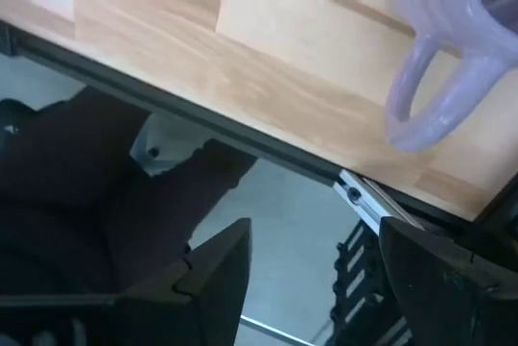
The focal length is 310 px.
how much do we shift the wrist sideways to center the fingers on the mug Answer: About 0.055m to the right, I think.
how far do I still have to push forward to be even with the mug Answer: 0.006m or so.
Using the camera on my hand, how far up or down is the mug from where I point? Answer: Approximately 0.060m up.
